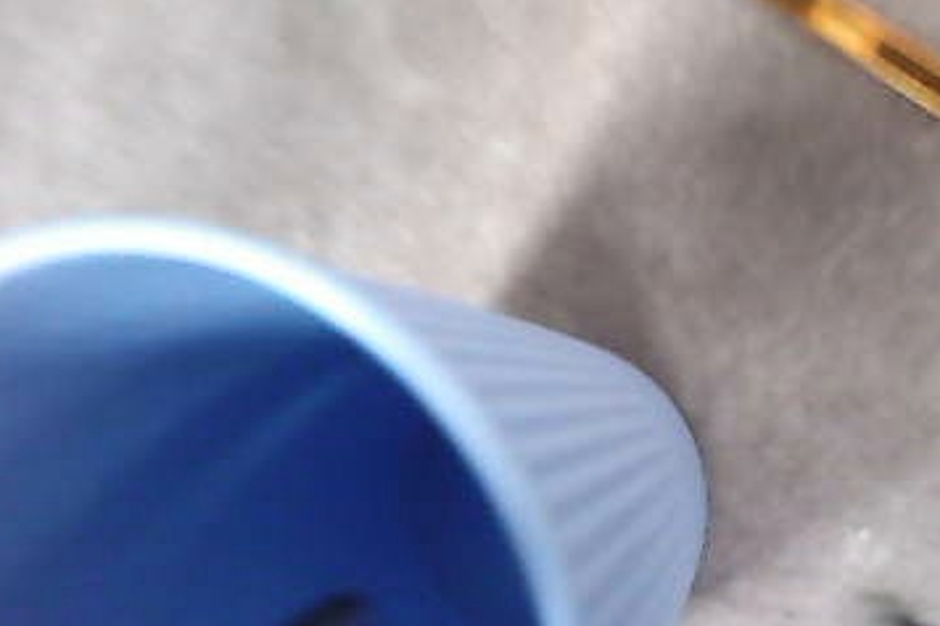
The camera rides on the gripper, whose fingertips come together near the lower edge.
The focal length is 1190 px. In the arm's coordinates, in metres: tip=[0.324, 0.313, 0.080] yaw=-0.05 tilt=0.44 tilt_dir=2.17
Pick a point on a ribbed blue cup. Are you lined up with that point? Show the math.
Ribbed blue cup: at (109, 447)
Spot straight below the gripper: (641, 612)
Offset right in the image ≈ -0.065 m
Offset up in the image ≈ 0.018 m
Image right, in the arm's axes = (cos(yaw), sin(yaw)) = (cos(-0.05), sin(-0.05)) = (0.999, -0.050)
Image up, in the arm's axes = (-sin(yaw), cos(yaw)) = (0.050, 0.999)
Move = offset right * image right + offset up * image up = -0.065 * (0.999, -0.050) + 0.018 * (0.050, 0.999) = (-0.064, 0.021) m
Target = tip + move = (0.324, 0.313) + (-0.064, 0.021) = (0.260, 0.334) m
Distance to move = sqrt((-0.064)^2 + 0.021^2) = 0.067 m
Lined up (within 0.02 m)? 0.067 >= 0.02, so no
